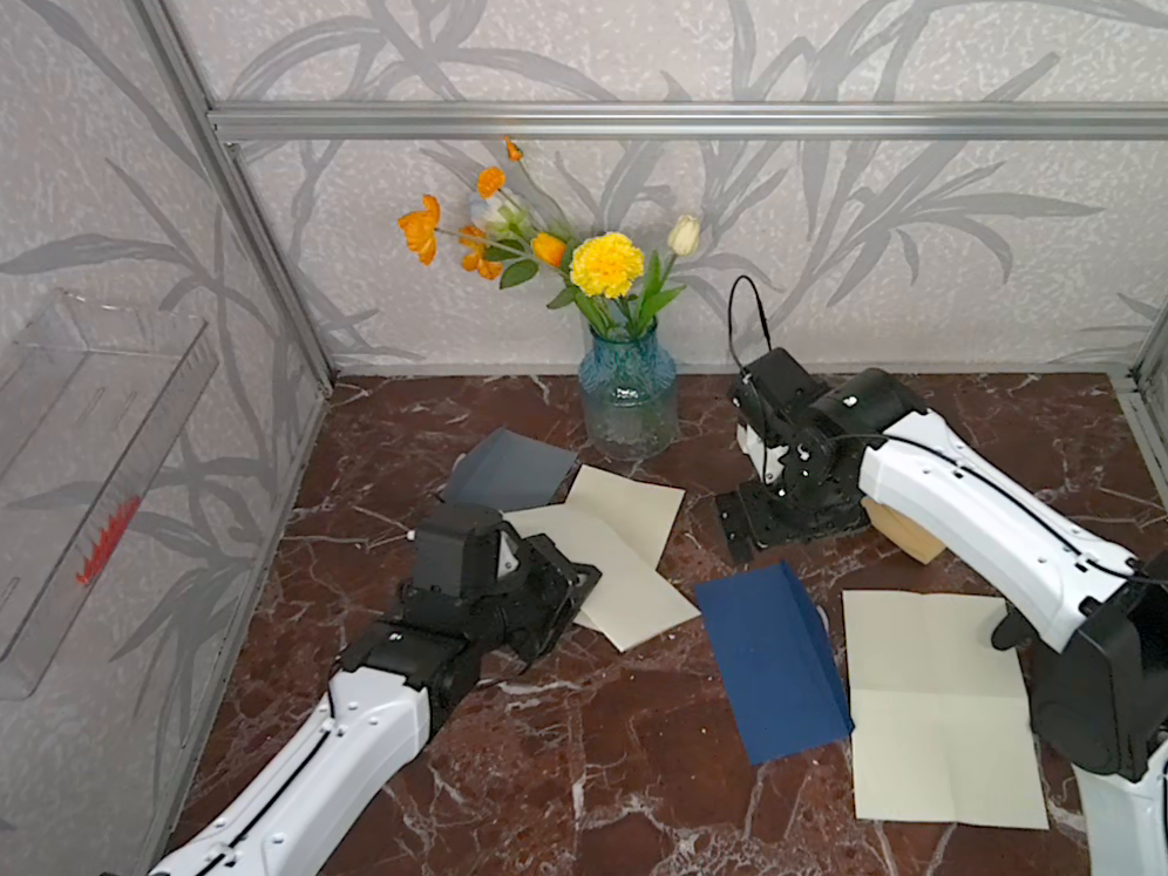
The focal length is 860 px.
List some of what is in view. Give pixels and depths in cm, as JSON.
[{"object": "cream unfolded paper sheet", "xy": [943, 751], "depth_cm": 88.9}, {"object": "blue glass vase", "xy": [627, 387], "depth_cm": 104.8}]
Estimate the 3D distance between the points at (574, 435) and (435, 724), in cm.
60.0
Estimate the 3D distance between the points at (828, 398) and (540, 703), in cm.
49.7
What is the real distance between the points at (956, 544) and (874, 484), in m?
0.070
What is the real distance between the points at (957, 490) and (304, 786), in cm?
43.6
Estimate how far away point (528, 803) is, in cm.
85.5
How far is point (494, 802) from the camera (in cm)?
85.5
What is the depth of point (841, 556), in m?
1.041
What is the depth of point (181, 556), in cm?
95.3
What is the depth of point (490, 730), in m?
0.902
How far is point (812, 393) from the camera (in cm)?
69.2
